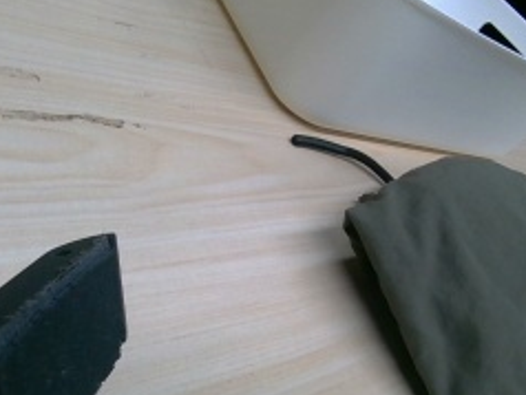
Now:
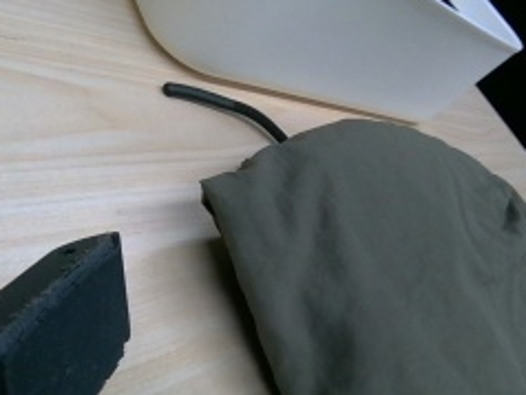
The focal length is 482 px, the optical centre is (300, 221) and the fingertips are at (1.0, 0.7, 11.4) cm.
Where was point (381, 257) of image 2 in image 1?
[492, 268]
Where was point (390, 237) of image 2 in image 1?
[497, 252]
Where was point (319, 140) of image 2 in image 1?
[430, 175]
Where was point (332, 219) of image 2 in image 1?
[450, 237]
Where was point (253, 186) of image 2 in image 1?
[386, 213]
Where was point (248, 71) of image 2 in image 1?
[355, 122]
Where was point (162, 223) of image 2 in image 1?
[309, 246]
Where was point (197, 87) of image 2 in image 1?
[316, 137]
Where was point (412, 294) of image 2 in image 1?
[521, 299]
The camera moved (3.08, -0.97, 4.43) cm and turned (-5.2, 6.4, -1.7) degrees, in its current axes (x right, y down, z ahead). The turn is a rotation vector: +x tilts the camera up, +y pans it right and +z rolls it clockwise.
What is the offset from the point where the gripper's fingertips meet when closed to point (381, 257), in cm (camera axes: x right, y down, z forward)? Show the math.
Same point in image 1: (492, 268)
Lens distortion: small
Corrected for the turn = (492, 268) rotated by (5.2, -6.4, 1.7) degrees = (430, 228)
Parallax in x = 430 - 381 = 49 px
Pixels from centre = 430 - 300 = 130 px
Depth = (focal length * move right - pixels from centre * move ahead) / parallax = (482 * 3.08 - 130 * 4.43) / 49 = (1484.56 - 575.9) / 49 = 908.66 / 49 = 18.5 cm
Right of the camera = (x - centre x) * depth / focal length = (381 - 300) * 18.5 / 482 = 3.1 cm
Down from the camera = (y - centre y) * depth / focal length = (257 - 221) * 18.5 / 482 = 1.4 cm
Offset = (right, down, depth) - fingertips = (3.1, 1.4, 18.5) - (1.0, 0.7, 11.4) = (2.1, 0.7, 7.1) cm
Between the fingers? no
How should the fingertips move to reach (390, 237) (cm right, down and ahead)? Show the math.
Same point in image 1: (497, 252)
Lens distortion: small
Corrected for the turn = (497, 252) rotated by (5.2, -6.4, 1.7) degrees = (436, 213)
Parallax in x = 436 - 390 = 46 px
Pixels from centre = 436 - 300 = 136 px
Depth = (focal length * move right - pixels from centre * move ahead) / parallax = (482 * 3.08 - 136 * 4.43) / 46 = (1484.56 - 602.48) / 46 = 882.08 / 46 = 19.2 cm
Right of the camera = (x - centre x) * depth / focal length = (390 - 300) * 19.2 / 482 = 3.6 cm
Down from the camera = (y - centre y) * depth / focal length = (237 - 221) * 19.2 / 482 = 0.6 cm
Offset = (right, down, depth) - fingertips = (3.6, 0.6, 19.2) - (1.0, 0.7, 11.4) = (2.6, -0.1, 7.8) cm
Between the fingers? no
